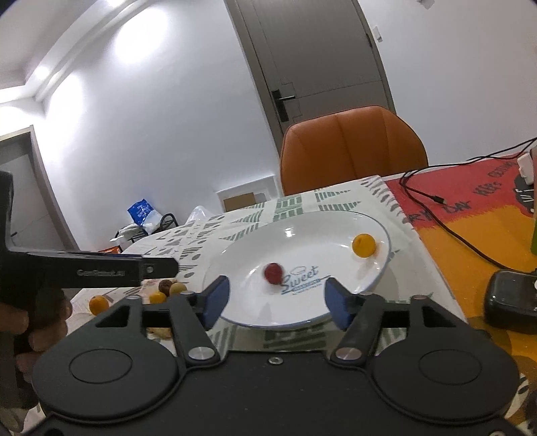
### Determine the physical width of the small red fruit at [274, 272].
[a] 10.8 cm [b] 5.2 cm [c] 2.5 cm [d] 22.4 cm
[c] 2.5 cm

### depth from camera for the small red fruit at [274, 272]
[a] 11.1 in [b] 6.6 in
[a] 11.1 in

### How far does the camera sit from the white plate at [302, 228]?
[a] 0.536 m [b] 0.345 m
[b] 0.345 m

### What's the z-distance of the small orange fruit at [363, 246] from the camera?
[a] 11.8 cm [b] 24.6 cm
[b] 24.6 cm

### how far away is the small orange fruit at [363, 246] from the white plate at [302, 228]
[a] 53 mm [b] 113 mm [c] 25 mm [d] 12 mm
[b] 113 mm

